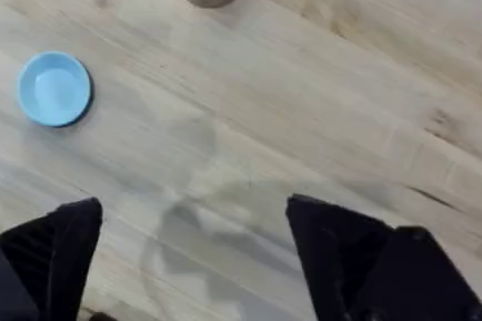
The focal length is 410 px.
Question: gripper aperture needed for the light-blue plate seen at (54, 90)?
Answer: around 3.1 in

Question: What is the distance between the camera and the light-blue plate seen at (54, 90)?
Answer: around 17.2 in

